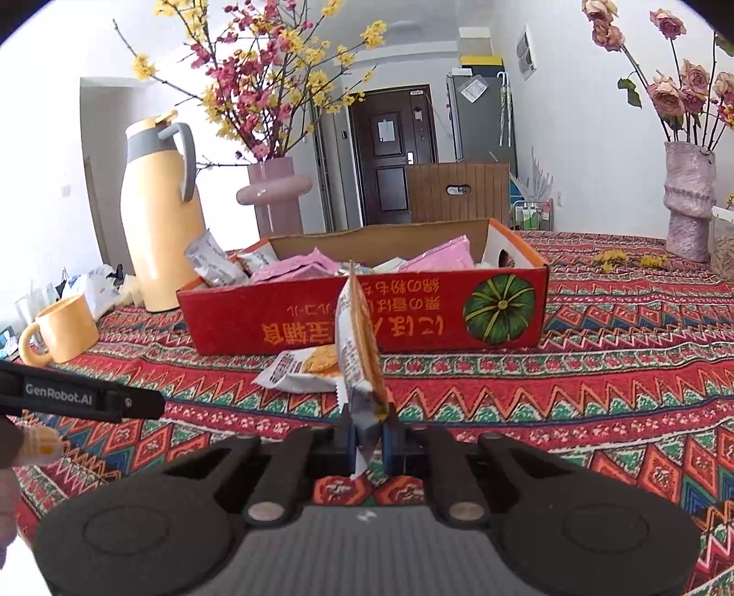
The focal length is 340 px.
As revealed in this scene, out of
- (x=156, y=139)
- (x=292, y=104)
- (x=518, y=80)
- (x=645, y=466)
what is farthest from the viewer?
(x=518, y=80)

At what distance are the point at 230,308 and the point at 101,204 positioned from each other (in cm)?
438.4

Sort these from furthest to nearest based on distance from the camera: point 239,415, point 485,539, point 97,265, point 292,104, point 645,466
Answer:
point 97,265 > point 292,104 > point 239,415 > point 645,466 > point 485,539

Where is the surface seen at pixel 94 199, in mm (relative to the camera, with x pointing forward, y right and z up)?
(2928, -3340, 1610)

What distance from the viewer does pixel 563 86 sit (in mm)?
1181

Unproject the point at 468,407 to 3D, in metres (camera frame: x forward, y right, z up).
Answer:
(0.207, 0.064, -0.049)

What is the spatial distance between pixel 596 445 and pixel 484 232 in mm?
340

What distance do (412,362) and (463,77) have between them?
10.412ft

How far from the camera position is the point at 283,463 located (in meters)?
0.073

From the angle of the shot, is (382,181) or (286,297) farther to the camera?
(382,181)

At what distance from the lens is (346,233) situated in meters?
0.460

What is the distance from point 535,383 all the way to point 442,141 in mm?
4701

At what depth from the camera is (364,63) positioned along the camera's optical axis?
348.8cm

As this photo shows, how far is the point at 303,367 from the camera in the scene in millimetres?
260

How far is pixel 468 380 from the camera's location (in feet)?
0.766

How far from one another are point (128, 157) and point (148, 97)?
354.1 centimetres

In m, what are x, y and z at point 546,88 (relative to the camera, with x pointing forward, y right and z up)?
(1.415, 1.046, 1.419)

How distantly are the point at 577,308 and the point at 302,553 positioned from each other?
357 mm

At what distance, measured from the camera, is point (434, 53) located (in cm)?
331.1

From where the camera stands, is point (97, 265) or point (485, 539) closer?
point (485, 539)

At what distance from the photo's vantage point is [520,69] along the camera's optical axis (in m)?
1.710

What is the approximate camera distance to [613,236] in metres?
0.601

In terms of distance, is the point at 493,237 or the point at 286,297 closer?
the point at 286,297
